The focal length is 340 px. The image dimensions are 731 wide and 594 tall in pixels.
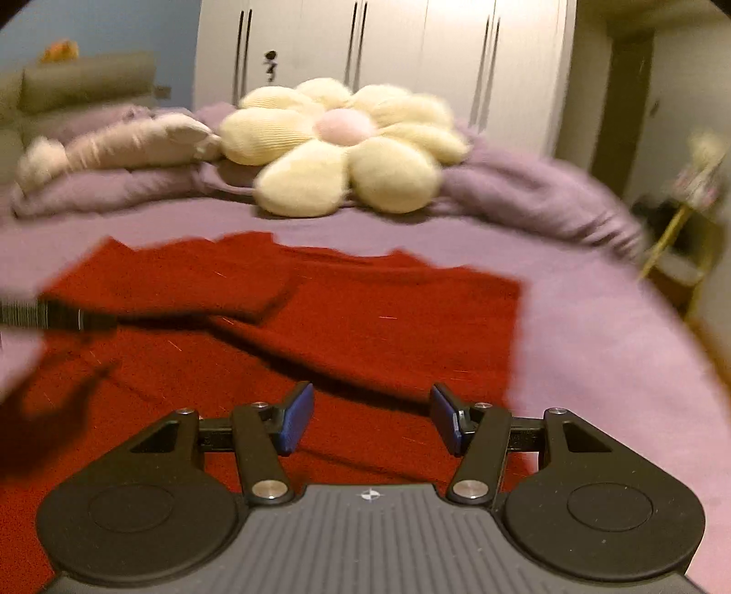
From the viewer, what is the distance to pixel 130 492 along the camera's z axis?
45 millimetres

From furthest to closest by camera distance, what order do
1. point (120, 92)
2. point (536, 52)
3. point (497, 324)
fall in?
point (536, 52) → point (120, 92) → point (497, 324)

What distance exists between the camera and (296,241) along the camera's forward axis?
486 millimetres

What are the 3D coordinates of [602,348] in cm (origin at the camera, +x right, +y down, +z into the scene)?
(26.9, 4.7, 32.6)

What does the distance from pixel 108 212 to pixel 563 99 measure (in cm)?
223.4

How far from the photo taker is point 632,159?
2.11 meters

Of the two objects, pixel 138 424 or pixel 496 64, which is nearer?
pixel 138 424

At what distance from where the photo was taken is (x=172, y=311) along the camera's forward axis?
0.886 ft

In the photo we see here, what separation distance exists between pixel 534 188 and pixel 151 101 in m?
1.97

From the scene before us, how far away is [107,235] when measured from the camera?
1.527ft

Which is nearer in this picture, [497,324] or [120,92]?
[497,324]

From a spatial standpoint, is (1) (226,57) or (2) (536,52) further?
(1) (226,57)

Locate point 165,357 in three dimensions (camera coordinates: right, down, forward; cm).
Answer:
(-16.7, 4.0, 23.9)

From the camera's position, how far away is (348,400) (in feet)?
0.76

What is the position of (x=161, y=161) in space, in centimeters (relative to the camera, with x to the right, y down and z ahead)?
(-45.7, -32.2, 59.1)

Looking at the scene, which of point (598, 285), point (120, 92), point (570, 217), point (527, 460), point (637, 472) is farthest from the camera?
point (120, 92)

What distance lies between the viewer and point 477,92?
5.358ft

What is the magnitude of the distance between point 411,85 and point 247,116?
5.029 feet

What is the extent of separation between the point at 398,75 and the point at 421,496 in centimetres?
215.6

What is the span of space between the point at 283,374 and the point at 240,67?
2.39m

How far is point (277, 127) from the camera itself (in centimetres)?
59.4

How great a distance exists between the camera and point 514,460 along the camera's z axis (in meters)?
0.17

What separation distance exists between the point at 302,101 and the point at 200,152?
0.25m
